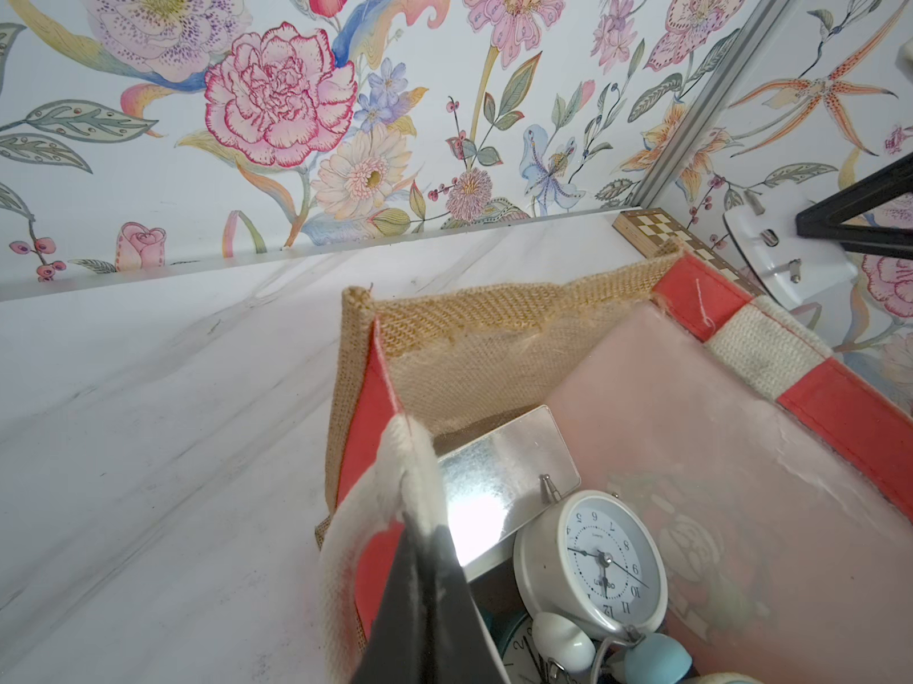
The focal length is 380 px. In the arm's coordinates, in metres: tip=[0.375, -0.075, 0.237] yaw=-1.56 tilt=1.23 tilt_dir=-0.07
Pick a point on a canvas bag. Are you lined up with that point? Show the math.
Canvas bag: pixel (465, 357)
Going straight down, the gripper lands at: (355, 656)
Offset right in the picture ≈ 0.026 m
Offset up in the picture ≈ 0.089 m
Picture right, in the arm's axes = (cos(yaw), sin(yaw)) = (cos(-1.56), sin(-1.56)) = (0.011, -1.000)
Picture up, in the arm's axes = (-sin(yaw), cos(yaw)) = (1.000, 0.011)
Move = offset right × picture right + offset up × picture up = 0.026 × (0.011, -1.000) + 0.089 × (1.000, 0.011) = (0.089, -0.025) m
New position = tip + move = (0.375, -0.075) + (0.089, -0.025) = (0.464, -0.100) m
Distance to move = √(0.089² + (-0.025)²) = 0.092 m
Lined up (within 0.02 m)? 0.092 ≥ 0.02, so no
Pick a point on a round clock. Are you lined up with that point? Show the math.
Round clock: pixel (587, 559)
Going straight down, the gripper lands at: (355, 656)
Offset right in the picture ≈ 0.115 m
Offset up in the picture ≈ 0.032 m
Picture right, in the arm's axes = (cos(yaw), sin(yaw)) = (cos(-1.56), sin(-1.56)) = (0.011, -1.000)
Picture up, in the arm's axes = (-sin(yaw), cos(yaw)) = (1.000, 0.011)
Move = offset right × picture right + offset up × picture up = 0.115 × (0.011, -1.000) + 0.032 × (1.000, 0.011) = (0.033, -0.115) m
New position = tip + move = (0.375, -0.075) + (0.033, -0.115) = (0.408, -0.190) m
Distance to move = √(0.033² + (-0.115)²) = 0.120 m
Lined up (within 0.02 m)? 0.120 ≥ 0.02, so no
